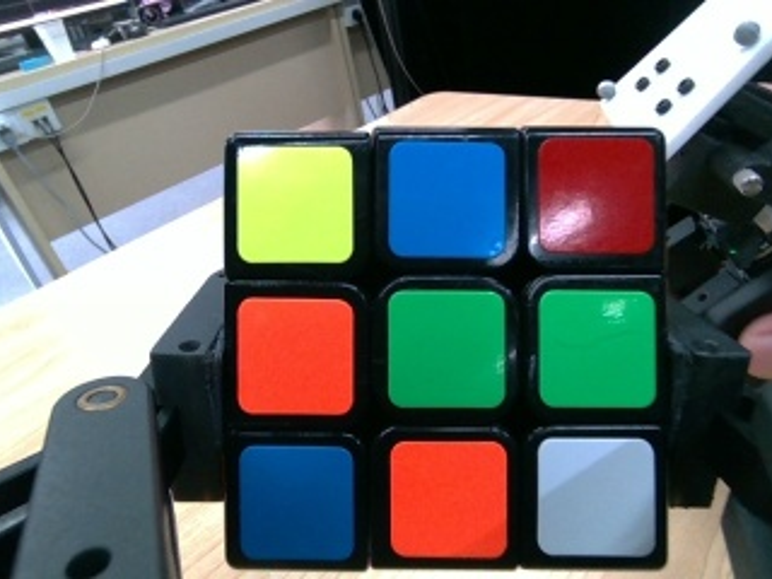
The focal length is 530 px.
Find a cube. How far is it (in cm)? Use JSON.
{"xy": [445, 346], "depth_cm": 7.2}
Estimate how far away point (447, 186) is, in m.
0.072
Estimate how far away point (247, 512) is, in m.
0.074
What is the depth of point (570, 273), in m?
0.072
